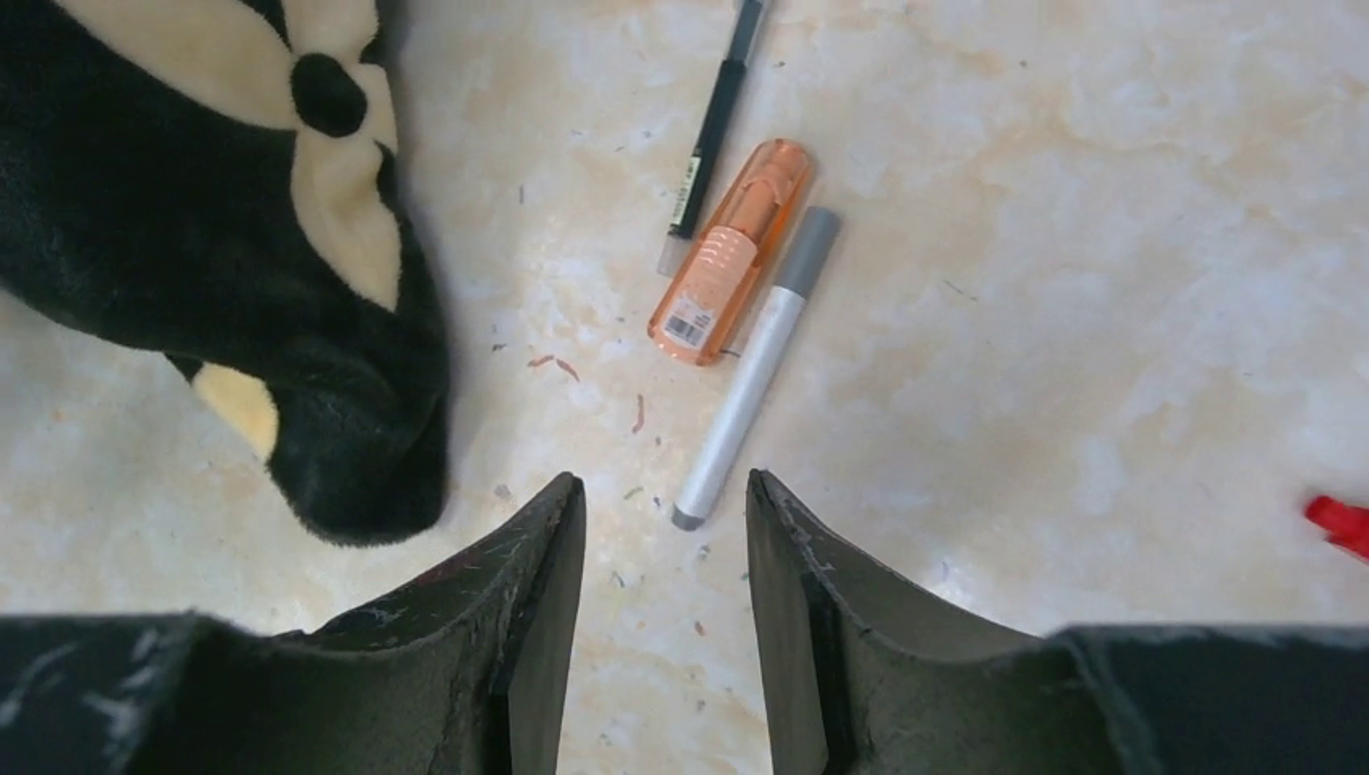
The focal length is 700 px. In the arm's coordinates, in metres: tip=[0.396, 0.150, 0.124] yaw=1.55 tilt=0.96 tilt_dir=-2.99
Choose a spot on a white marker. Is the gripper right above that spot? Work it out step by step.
White marker: at (819, 226)
Spot straight below the gripper: (743, 470)
Offset right in the image: about 0.029 m
Offset up in the image: about 0.084 m
Image right, in the arm's axes = (cos(yaw), sin(yaw)) = (cos(1.55), sin(1.55)) = (0.021, 1.000)
Image up, in the arm's axes = (-sin(yaw), cos(yaw)) = (-1.000, 0.021)
Move = offset right * image right + offset up * image up = 0.029 * (0.021, 1.000) + 0.084 * (-1.000, 0.021) = (-0.083, 0.031) m
New position = tip + move = (0.396, 0.150) + (-0.083, 0.031) = (0.313, 0.181) m
Length of the move = sqrt((-0.083)^2 + 0.031^2) = 0.089 m
Lined up (within 0.02 m)? 0.089 >= 0.02, so no
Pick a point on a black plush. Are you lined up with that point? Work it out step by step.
Black plush: at (159, 254)
Spot straight below the gripper: (743, 470)
Offset right in the image: about -0.155 m
Offset up in the image: about 0.063 m
Image right, in the arm's axes = (cos(yaw), sin(yaw)) = (cos(1.55), sin(1.55)) = (0.021, 1.000)
Image up, in the arm's axes = (-sin(yaw), cos(yaw)) = (-1.000, 0.021)
Move = offset right * image right + offset up * image up = -0.155 * (0.021, 1.000) + 0.063 * (-1.000, 0.021) = (-0.066, -0.154) m
New position = tip + move = (0.396, 0.150) + (-0.066, -0.154) = (0.330, -0.004) m
Length of the move = sqrt((-0.066)^2 + (-0.154)^2) = 0.168 m
Lined up (within 0.02 m)? 0.168 >= 0.02, so no
